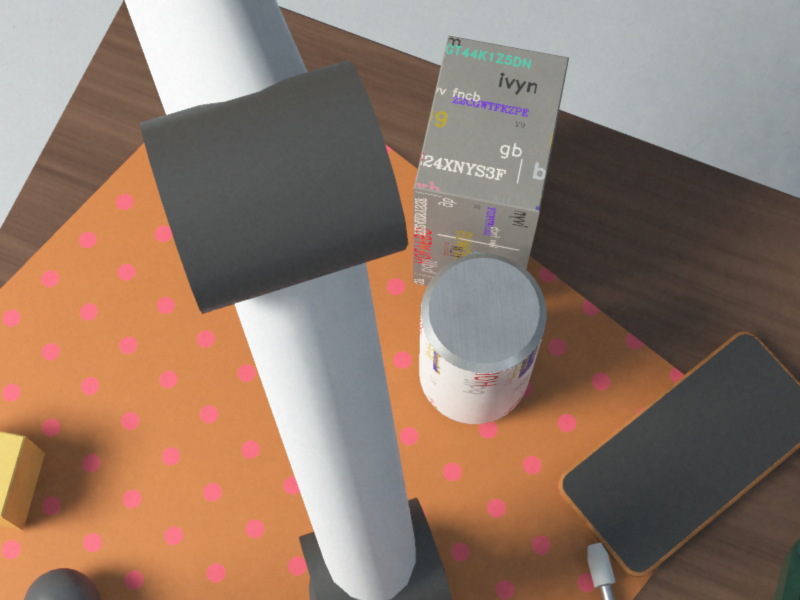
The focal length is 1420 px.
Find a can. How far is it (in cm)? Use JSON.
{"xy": [479, 337], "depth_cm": 73.8}
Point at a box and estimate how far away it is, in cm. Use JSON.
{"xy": [485, 154], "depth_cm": 73.9}
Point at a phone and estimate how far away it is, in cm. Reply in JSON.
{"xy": [687, 454], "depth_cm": 83.4}
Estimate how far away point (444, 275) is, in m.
0.75
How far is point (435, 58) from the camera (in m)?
1.76
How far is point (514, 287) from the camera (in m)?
0.75
